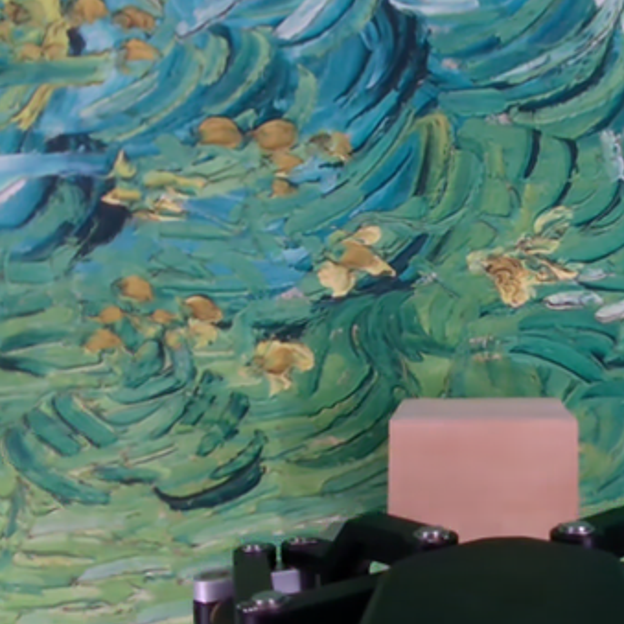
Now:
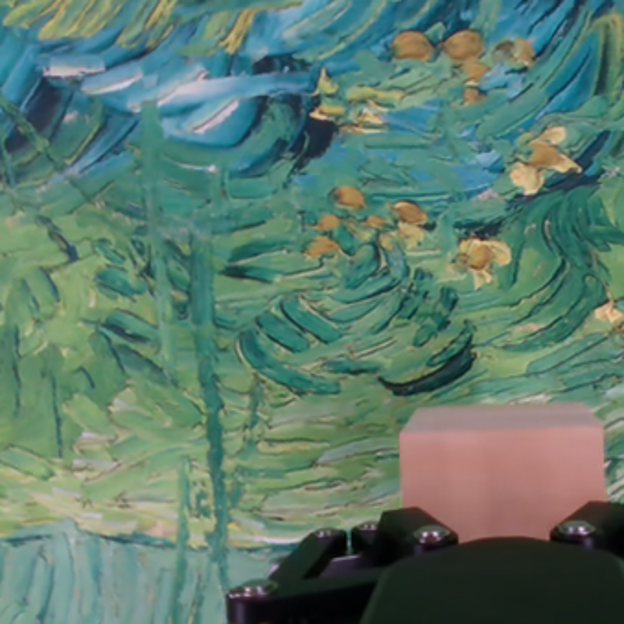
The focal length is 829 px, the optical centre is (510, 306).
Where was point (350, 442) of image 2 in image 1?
[117, 560]
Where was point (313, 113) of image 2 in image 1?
[106, 196]
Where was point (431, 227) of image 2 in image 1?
[226, 325]
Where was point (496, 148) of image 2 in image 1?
[304, 244]
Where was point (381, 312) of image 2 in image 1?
[163, 415]
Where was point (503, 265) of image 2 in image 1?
[304, 371]
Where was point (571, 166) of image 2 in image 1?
[384, 269]
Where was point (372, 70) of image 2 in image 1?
[174, 155]
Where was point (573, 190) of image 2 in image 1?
[385, 294]
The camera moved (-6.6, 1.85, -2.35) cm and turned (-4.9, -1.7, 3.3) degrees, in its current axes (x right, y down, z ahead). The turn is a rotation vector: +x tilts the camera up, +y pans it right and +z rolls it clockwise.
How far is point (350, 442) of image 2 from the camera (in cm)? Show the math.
Same point in image 1: (117, 560)
Lens distortion: small
Corrected for the turn = (117, 560) rotated by (4.9, 1.7, -3.3) degrees = (168, 502)
Disparity in x = 168 - 350 = -182 px
Pixels from centre = 168 - 510 = -342 px
Depth = (focal length * move right - pixels from centre * move ahead) / disparity = (829 * (-6.6) - (-342) * (-2.35)) / (-182) = (-5471.4 - 803.7) / (-182) = -6275.1 / (-182) = 34.5 cm
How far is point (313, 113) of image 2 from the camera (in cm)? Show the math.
Same point in image 1: (106, 196)
Lens distortion: small
Corrected for the turn = (106, 196) rotated by (4.9, 1.7, -3.3) degrees = (123, 148)
Disparity in x = 123 - 313 = -190 px
Pixels from centre = 123 - 510 = -387 px
Depth = (focal length * move right - pixels from centre * move ahead) / disparity = (829 * (-6.6) - (-387) * (-2.35)) / (-190) = (-5471.4 - 909.45) / (-190) = -6380.85 / (-190) = 33.6 cm
